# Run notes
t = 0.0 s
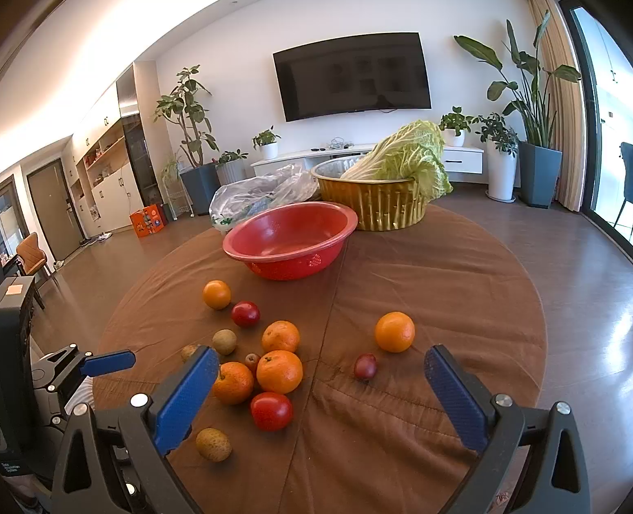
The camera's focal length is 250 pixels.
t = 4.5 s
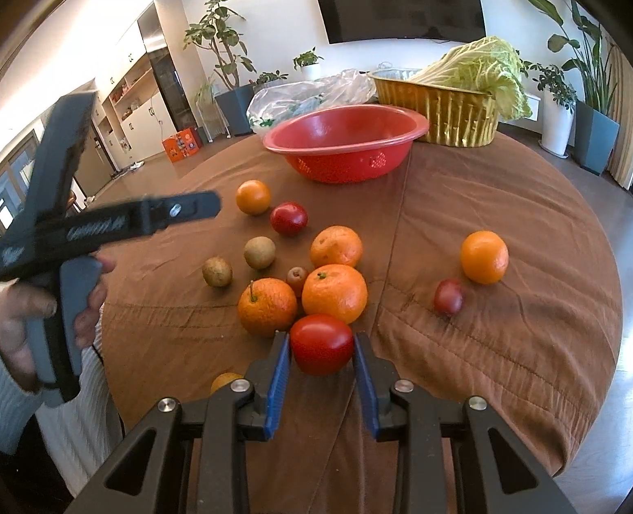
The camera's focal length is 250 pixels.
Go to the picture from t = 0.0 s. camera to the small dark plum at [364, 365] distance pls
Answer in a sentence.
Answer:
It's about 183 mm away.
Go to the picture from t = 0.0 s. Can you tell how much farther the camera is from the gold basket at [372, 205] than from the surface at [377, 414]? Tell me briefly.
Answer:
Approximately 244 mm.
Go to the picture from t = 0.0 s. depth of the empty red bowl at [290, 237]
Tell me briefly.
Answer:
429 mm or so.
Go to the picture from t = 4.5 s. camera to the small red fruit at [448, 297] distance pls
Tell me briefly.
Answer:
Depth: 130 mm.
